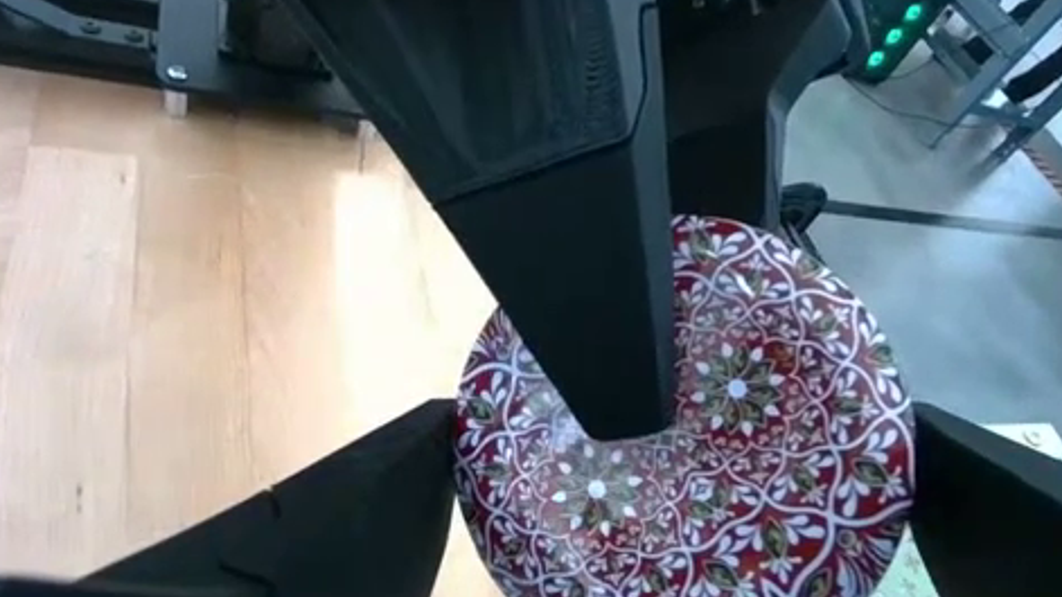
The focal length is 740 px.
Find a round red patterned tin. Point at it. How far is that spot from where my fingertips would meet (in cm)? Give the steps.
Where the fingertips would meet: pixel (687, 434), depth ≈ 10.9 cm
Round red patterned tin: pixel (688, 546), depth ≈ 9.2 cm
Ahead = object depth - fingertip depth = 9.2 - 10.9 = -1.7 cm
Right of the fingertips ≈ -0.1 cm
Down from the fingertips ≈ 1.1 cm
Total distance = √(ahead² + right² + down²) = √((-1.7)² + (-0.1)² + 1.1²) = 2.0 cm
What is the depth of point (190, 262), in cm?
36.2
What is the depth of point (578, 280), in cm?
8.4
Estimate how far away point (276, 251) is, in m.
0.388
